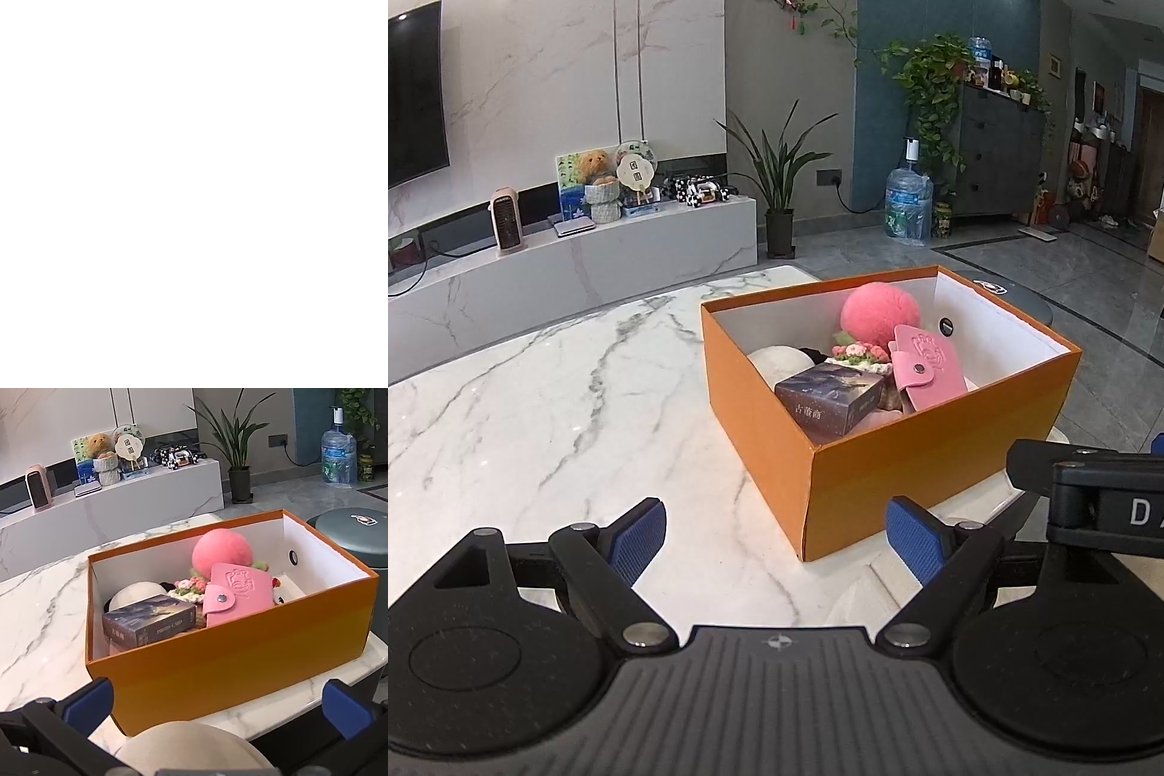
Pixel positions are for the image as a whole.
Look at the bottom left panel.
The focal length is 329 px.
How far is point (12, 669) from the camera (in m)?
0.42
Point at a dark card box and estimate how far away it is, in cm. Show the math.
Position in the image: (148, 620)
Opposite edges: (104, 635), (195, 607)
Span in the image = sqrt((195 - 104)^2 + (635 - 607)^2) = 95 px
Actual span ≈ 10.2 cm
Depth = focal length * actual span / span in the image = 329 * 10.2 / 95 = 35.3 cm
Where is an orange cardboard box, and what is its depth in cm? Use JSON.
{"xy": [238, 655], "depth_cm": 30.5}
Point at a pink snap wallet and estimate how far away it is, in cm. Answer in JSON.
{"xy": [240, 593], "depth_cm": 36.7}
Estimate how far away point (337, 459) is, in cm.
205.4
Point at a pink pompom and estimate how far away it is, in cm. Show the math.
Position in the image: (218, 554)
Opposite edges: (191, 559), (251, 548)
Span in the image = sqrt((251 - 191)^2 + (559 - 548)^2) = 61 px
Actual span ≈ 8.0 cm
Depth = focal length * actual span / span in the image = 329 * 8.0 / 61 = 43.1 cm
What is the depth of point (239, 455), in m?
1.86
